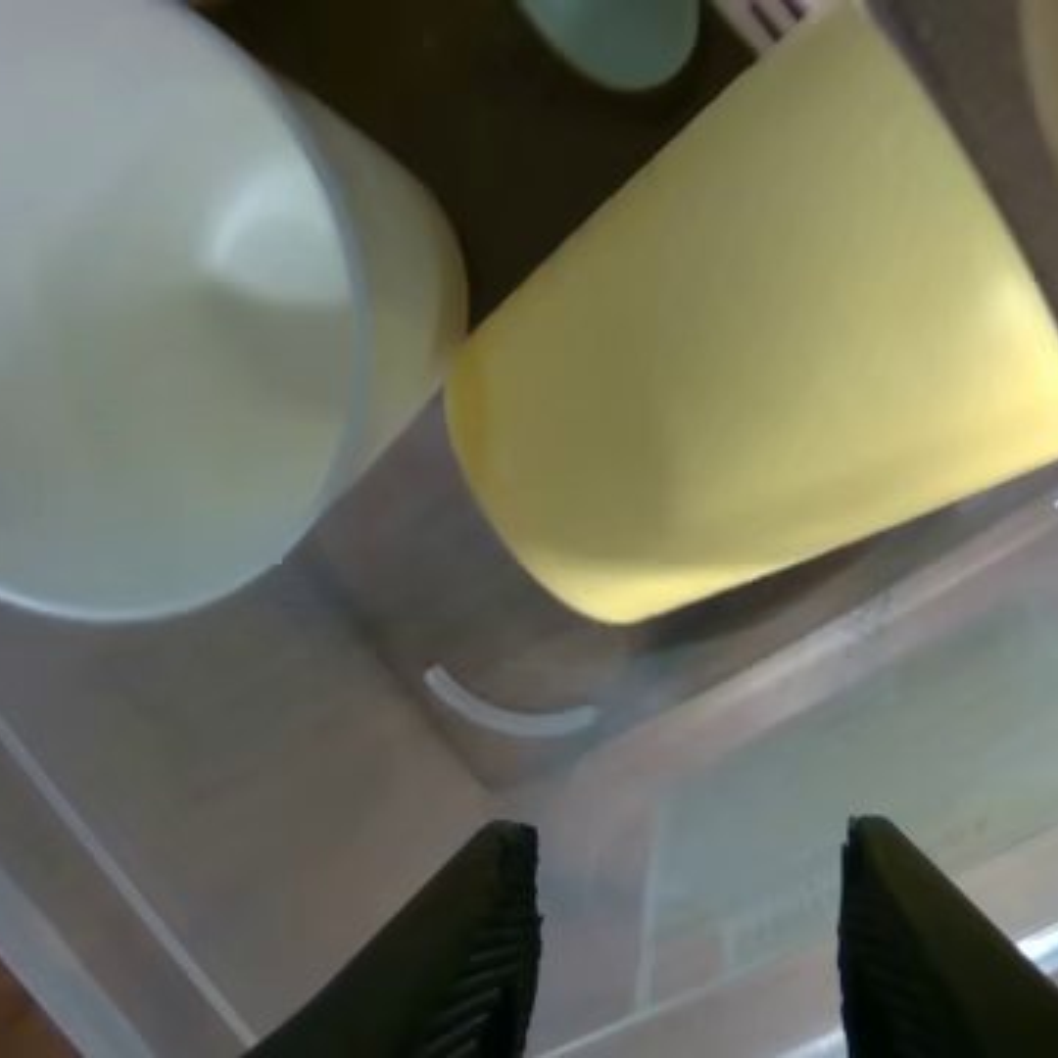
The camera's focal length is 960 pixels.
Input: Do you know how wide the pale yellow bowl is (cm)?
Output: Side to side, the width of the pale yellow bowl is about 8.3 cm.
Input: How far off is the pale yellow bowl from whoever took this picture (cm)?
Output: The pale yellow bowl is at a depth of 12.8 cm.
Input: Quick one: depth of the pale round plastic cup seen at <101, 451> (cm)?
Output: Measured from the camera, the pale round plastic cup seen at <101, 451> is 14.2 cm away.
